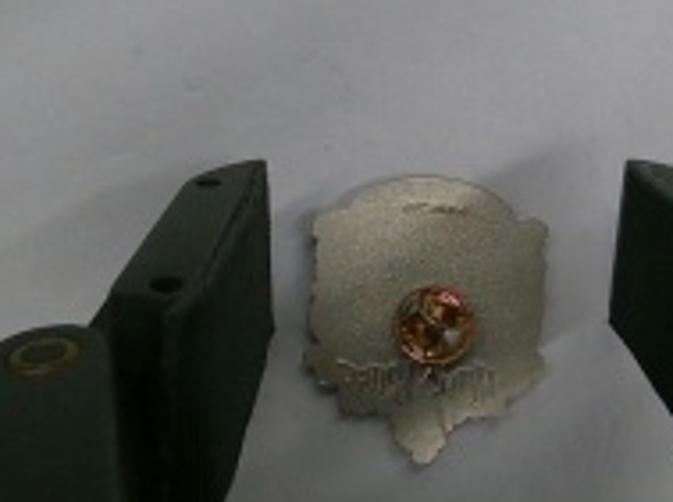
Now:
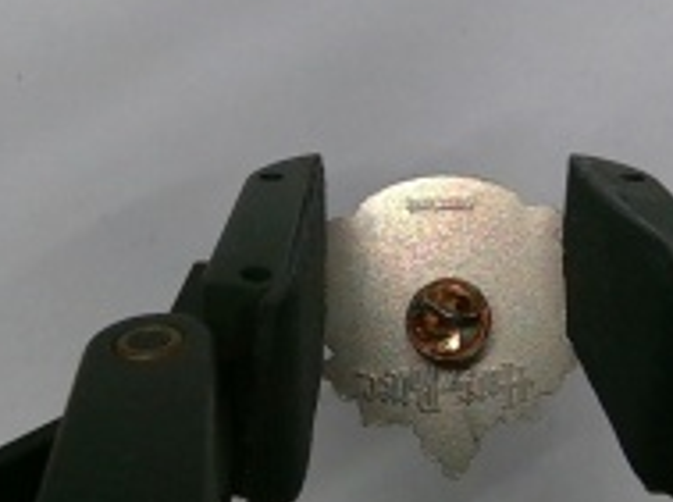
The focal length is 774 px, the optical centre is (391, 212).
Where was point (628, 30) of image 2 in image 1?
out of view
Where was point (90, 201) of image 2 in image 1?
out of view
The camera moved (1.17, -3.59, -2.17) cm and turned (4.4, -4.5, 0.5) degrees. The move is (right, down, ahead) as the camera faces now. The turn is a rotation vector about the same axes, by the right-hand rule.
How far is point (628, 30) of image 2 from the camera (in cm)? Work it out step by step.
Same point in image 1: out of view, so can't triangulate
Estimated depth ≈ 14.8 cm
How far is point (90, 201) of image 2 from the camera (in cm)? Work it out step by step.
Same point in image 1: out of view, so can't triangulate
Estimated depth ≈ 14.5 cm
